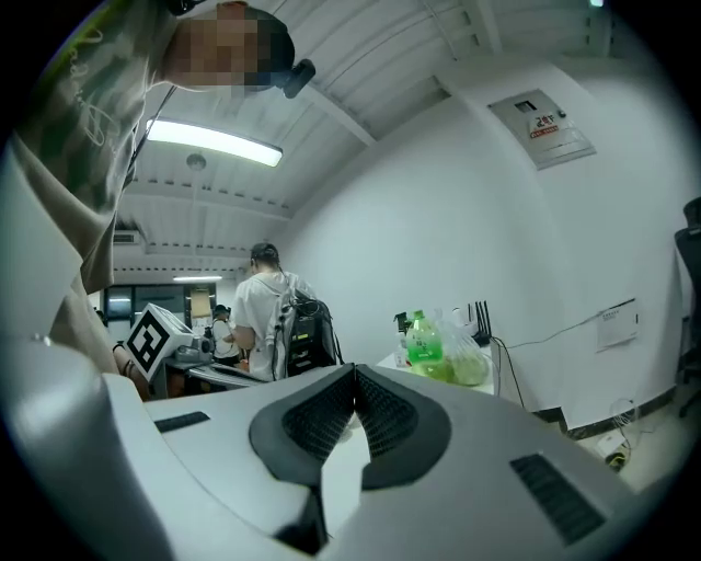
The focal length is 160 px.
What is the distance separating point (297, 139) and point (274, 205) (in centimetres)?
119.7

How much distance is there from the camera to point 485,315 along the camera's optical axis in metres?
0.770

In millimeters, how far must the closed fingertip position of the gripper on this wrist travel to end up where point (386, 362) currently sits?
945

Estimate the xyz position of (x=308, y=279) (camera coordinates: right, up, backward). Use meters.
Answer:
(-0.606, 0.027, -2.143)

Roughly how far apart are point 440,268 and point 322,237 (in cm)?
139.6

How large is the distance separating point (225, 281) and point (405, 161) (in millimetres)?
5086

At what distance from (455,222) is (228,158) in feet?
7.695

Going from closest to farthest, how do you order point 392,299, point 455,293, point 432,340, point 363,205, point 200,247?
point 432,340, point 455,293, point 392,299, point 363,205, point 200,247

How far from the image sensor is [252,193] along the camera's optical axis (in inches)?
77.47

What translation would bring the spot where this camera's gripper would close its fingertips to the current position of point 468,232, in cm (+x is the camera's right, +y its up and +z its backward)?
(76.8, 38.2, -84.9)

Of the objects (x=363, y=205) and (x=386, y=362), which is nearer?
(x=386, y=362)

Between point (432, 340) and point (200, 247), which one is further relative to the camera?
point (200, 247)

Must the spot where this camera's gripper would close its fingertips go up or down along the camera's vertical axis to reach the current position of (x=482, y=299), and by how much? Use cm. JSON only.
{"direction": "down", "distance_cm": 6.0}

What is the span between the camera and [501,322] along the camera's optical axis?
818 mm

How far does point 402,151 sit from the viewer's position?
1246 millimetres

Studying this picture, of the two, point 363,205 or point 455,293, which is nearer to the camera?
point 455,293

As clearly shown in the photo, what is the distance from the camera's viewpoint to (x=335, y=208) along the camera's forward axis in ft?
5.931

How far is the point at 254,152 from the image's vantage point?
1.075 meters

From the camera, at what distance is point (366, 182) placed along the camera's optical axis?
1.521 metres

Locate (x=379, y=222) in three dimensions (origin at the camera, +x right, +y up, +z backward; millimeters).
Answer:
(227, 529, -1427)

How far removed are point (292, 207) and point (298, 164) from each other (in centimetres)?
86.0

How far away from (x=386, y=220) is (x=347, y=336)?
1.199 m

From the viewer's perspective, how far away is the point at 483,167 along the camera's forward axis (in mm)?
835

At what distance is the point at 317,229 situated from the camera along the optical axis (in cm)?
203.1

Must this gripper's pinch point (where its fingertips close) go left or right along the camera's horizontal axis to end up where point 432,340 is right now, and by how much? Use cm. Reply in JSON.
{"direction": "right", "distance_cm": 23.9}

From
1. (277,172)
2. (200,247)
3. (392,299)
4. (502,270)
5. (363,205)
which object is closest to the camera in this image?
(502,270)

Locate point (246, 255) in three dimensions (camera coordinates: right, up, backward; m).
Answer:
(-2.548, 0.623, -3.517)
